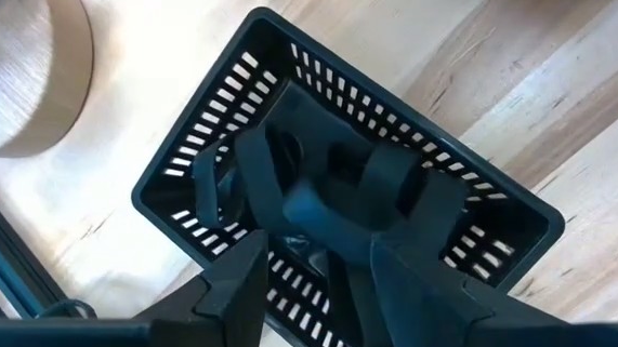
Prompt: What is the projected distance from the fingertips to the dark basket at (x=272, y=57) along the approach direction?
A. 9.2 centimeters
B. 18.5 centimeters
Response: A

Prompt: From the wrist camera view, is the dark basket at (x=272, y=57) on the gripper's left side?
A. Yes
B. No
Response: A

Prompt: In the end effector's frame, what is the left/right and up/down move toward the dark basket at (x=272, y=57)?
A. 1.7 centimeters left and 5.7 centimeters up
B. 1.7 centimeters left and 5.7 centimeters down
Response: A

